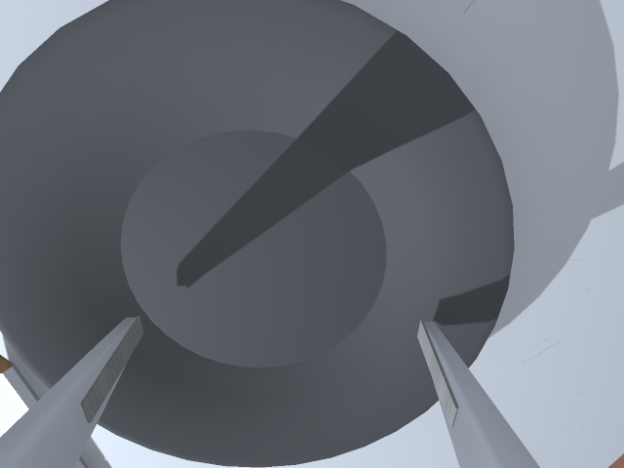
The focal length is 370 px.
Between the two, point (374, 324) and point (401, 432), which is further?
point (401, 432)

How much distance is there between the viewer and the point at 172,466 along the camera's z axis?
0.186 meters

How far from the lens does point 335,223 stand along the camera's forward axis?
133 millimetres

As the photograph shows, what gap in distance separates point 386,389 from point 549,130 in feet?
0.372

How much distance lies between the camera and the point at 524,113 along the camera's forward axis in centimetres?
12.4

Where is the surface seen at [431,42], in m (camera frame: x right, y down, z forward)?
(0.037, -0.060, 0.115)

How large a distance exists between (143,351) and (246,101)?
0.105 m

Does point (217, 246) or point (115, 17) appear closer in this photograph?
point (115, 17)

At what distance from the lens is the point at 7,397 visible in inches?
6.50

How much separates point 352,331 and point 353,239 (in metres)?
0.042

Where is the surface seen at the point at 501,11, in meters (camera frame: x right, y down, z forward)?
(0.058, -0.068, 0.112)

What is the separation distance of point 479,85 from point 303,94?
0.058 m

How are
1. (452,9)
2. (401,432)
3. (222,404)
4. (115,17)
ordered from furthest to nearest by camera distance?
(401,432) → (222,404) → (452,9) → (115,17)

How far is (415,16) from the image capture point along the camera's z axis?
0.368 ft

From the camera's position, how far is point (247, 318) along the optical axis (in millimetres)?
148

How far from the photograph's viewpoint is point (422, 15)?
11.2 centimetres

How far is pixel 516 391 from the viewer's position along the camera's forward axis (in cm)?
17.3
